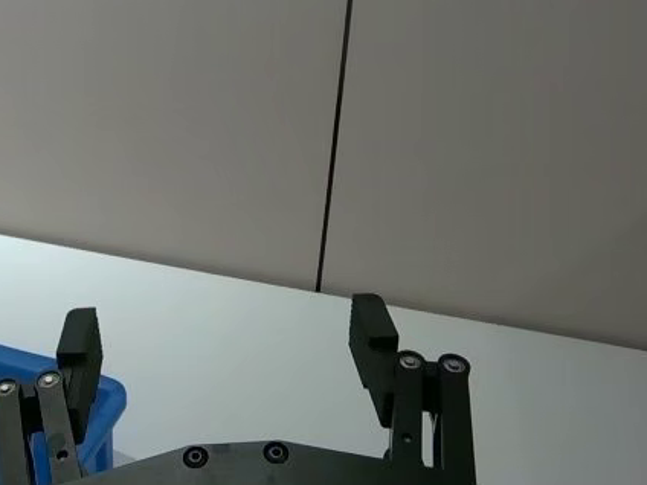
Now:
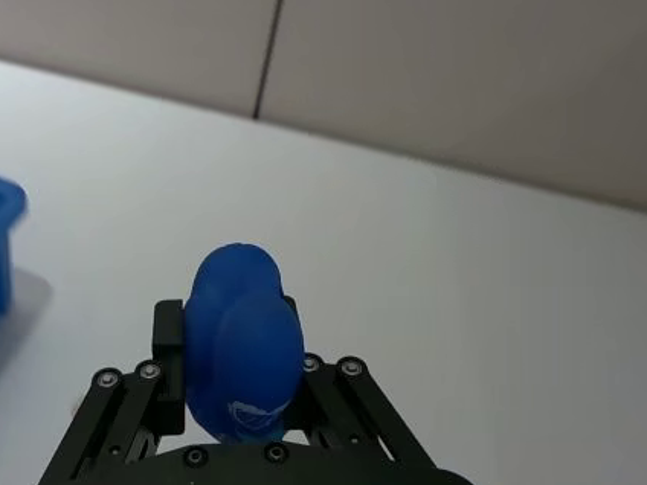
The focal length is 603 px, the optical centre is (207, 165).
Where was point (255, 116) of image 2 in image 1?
[318, 290]
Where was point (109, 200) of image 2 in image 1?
[192, 382]
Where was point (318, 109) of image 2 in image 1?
[375, 280]
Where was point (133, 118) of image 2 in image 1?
[208, 299]
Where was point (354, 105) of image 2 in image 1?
[409, 276]
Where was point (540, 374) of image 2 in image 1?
out of view
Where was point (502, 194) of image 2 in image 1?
[565, 355]
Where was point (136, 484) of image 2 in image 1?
on the gripper
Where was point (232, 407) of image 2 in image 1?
out of view
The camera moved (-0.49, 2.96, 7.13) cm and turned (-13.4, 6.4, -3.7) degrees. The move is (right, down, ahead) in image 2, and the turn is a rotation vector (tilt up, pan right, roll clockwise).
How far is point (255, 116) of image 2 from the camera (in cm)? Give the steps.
Same point in image 1: (318, 290)
Lens distortion: small
With the camera's turn undone = (318, 290) rotated by (13.4, -6.4, 3.7) degrees = (244, 151)
Parallax in y = 151 - 116 = 35 px
Pixels from centre = 151 - 165 = -14 px
Depth = (focal length * move down - pixels from centre * move ahead) / parallax = (603 * 2.96 - (-14) * 7.13) / 35 = (1784.88 - (-99.82)) / 35 = 1884.7 / 35 = 53.8 cm
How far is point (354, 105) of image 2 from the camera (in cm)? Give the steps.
Same point in image 1: (409, 276)
Lens distortion: small
With the camera's turn undone = (409, 276) rotated by (13.4, -6.4, 3.7) degrees = (331, 143)
Parallax in y = 143 - 105 = 38 px
Pixels from centre = 143 - 165 = -22 px
Depth = (focal length * move down - pixels from centre * move ahead) / parallax = (603 * 2.96 - (-22) * 7.13) / 38 = (1784.88 - (-156.86)) / 38 = 1941.74 / 38 = 51.1 cm
